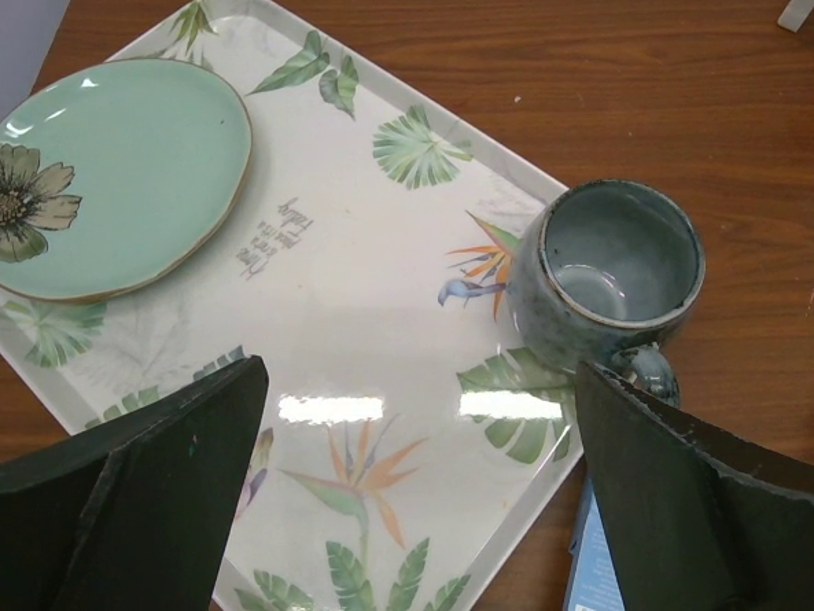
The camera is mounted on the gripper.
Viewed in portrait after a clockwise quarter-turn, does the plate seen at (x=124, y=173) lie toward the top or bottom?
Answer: top
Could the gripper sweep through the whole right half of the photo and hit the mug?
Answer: yes
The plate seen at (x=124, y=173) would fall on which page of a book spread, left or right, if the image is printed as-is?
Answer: left
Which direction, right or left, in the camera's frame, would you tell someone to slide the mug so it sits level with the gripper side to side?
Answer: left
